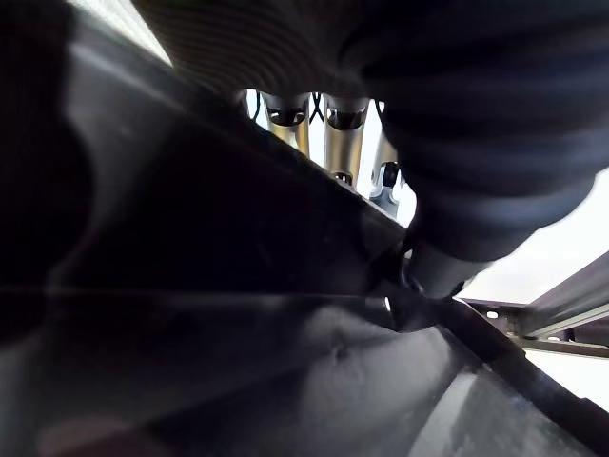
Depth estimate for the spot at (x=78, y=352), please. It's 0.057 m away.
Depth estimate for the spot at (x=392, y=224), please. It's 0.113 m away.
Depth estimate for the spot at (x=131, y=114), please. It's 0.053 m away.
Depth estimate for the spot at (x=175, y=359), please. It's 0.067 m away.
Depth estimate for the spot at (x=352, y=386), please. It's 0.096 m away.
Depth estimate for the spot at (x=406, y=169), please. It's 0.067 m away.
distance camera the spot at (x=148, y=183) 0.060 m or so.
